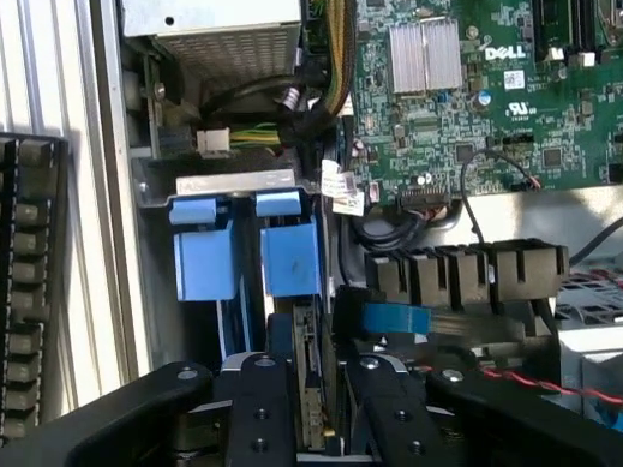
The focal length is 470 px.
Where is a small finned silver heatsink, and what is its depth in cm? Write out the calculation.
Pixel: (423, 49)
Edge pixels: (389, 59), (458, 53)
Size in pixels = √((458 − 389)² + (59 − 53)²) = 69 px
True size ≈ 4.3 cm
Depth = focal length × true size ÷ size in pixels = 470 × 4.3 ÷ 69 = 29.3 cm
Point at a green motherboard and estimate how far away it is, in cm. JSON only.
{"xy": [562, 118], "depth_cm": 31.2}
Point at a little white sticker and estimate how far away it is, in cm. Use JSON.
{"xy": [514, 77], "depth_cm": 31.0}
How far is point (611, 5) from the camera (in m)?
0.30
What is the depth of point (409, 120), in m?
0.31
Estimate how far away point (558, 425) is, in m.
0.08
